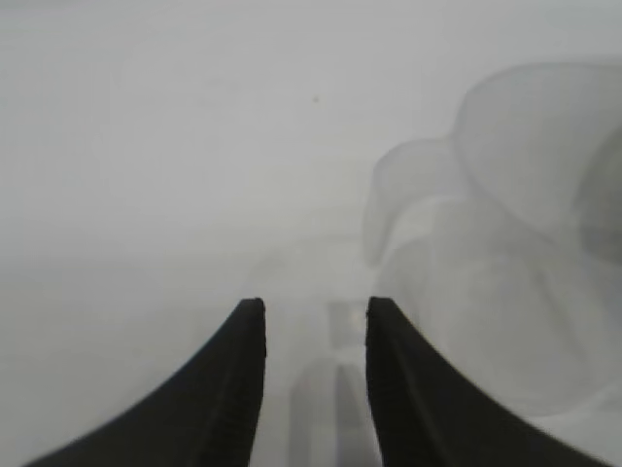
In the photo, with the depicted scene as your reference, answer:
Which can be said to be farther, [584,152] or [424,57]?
[424,57]

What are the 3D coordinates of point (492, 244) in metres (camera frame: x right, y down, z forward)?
(0.070, 0.010, 0.202)

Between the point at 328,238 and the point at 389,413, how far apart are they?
11.0 centimetres

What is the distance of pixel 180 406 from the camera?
0.075 meters

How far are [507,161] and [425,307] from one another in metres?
0.093

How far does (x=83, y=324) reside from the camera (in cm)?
17.7

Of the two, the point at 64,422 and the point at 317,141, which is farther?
the point at 317,141

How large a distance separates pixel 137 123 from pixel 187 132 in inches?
1.06

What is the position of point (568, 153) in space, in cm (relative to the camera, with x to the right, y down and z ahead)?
(11.8, -3.2, 23.9)

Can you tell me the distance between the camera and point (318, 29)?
0.315 metres

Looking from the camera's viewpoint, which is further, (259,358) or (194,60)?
(194,60)

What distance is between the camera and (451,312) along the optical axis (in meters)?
0.182

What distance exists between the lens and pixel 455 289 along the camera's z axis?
0.618 feet

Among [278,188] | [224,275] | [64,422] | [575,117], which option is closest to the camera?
[64,422]

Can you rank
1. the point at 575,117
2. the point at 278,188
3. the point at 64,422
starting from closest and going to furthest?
the point at 64,422 < the point at 278,188 < the point at 575,117

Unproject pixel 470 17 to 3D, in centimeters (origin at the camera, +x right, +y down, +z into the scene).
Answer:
(9.9, -13.2, 32.7)

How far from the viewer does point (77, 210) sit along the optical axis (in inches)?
8.38

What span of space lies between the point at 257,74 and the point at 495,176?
0.140m

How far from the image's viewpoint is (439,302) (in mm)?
185

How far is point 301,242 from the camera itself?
20.2 cm

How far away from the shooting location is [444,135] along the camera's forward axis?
24.7 cm

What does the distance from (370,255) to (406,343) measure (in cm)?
10.2

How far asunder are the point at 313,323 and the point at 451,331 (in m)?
0.049
